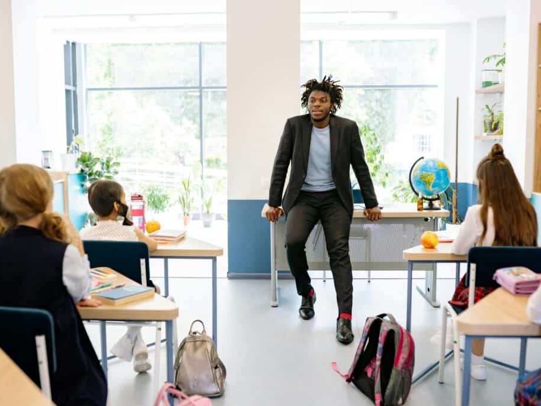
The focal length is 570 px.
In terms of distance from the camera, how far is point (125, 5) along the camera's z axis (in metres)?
6.63

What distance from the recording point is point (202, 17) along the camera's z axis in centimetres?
716

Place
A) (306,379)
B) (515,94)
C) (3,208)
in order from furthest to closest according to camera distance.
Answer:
(515,94)
(306,379)
(3,208)

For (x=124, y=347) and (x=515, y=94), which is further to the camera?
(x=515, y=94)

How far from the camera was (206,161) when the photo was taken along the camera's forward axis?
883 cm

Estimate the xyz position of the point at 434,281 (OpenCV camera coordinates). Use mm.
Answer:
(1302, 627, 4568)

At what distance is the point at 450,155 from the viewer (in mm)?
7855

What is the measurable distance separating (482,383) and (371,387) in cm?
65

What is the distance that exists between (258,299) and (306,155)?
4.47ft

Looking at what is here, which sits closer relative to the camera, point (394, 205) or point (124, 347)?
point (124, 347)

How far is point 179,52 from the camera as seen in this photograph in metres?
8.62

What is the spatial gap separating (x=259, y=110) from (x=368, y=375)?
290 centimetres

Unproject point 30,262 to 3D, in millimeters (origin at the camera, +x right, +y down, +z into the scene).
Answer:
(-773, 190, 1844)

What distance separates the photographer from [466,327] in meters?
1.78

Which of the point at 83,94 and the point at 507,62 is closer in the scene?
the point at 507,62

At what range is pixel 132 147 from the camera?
8872 mm

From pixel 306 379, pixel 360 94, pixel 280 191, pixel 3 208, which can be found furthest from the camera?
pixel 360 94

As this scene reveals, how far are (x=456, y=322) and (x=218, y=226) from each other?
22.9 ft

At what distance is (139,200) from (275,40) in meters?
2.11

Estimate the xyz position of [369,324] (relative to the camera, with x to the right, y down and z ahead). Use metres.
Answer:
(0.51, 0.62, 2.92)

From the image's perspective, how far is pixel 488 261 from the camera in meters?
2.56

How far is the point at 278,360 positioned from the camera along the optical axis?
3393mm

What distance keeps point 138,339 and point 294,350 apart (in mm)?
976
